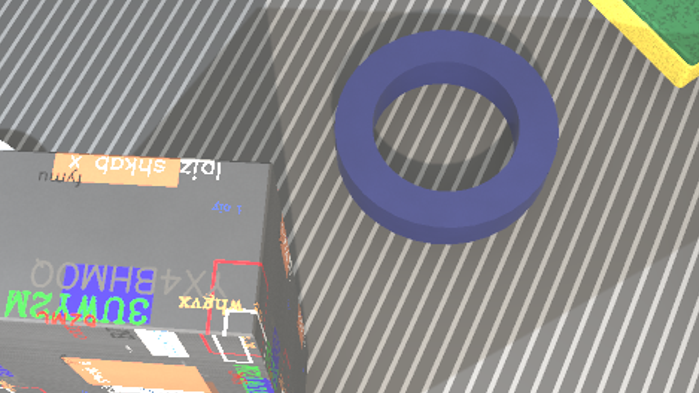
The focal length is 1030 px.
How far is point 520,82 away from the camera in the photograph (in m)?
0.549

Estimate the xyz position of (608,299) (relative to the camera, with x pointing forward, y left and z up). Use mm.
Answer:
(527, -130, -52)

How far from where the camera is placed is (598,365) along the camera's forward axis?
514 millimetres

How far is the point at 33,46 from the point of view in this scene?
1.939 feet

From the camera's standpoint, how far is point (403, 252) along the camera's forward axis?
538 millimetres

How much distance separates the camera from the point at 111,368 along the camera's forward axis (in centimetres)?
33.8

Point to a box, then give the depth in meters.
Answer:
(26,289), 0.294 meters

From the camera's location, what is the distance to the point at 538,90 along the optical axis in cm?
54.8

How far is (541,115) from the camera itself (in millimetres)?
542

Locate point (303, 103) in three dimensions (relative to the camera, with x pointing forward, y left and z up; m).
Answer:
(0.574, 0.026, 0.052)

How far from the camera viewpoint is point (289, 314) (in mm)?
398
